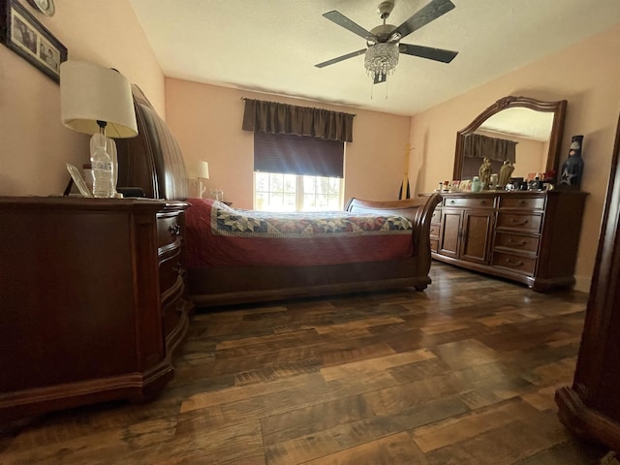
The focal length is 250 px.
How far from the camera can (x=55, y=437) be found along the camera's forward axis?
809 millimetres

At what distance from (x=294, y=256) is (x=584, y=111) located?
309 cm

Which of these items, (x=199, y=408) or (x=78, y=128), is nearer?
(x=199, y=408)

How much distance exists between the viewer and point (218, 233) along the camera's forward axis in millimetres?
1738

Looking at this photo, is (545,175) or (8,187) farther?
(545,175)

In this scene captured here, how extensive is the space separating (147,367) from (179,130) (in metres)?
3.58

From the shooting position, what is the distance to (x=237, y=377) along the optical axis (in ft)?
3.66

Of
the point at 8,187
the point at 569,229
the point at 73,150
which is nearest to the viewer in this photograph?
the point at 8,187

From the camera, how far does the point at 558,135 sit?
255 centimetres

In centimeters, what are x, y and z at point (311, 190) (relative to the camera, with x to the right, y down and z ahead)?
(3, -74, 439)

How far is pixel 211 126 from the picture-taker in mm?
3730

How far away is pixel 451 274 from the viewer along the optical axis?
2.90m

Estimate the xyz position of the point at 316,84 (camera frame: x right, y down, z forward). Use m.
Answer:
(0.09, -2.07, 3.50)

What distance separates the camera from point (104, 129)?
1048mm

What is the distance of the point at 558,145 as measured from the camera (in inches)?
101

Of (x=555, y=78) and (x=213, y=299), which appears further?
(x=555, y=78)

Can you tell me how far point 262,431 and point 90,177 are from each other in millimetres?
1419

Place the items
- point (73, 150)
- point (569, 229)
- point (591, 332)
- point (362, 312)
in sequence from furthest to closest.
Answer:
1. point (569, 229)
2. point (362, 312)
3. point (73, 150)
4. point (591, 332)

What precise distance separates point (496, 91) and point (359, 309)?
3.42 meters

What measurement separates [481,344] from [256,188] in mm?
3512

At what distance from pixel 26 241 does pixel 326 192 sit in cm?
396

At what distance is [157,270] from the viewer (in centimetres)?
96

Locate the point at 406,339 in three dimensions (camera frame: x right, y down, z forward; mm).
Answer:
(563, 625, 1462)
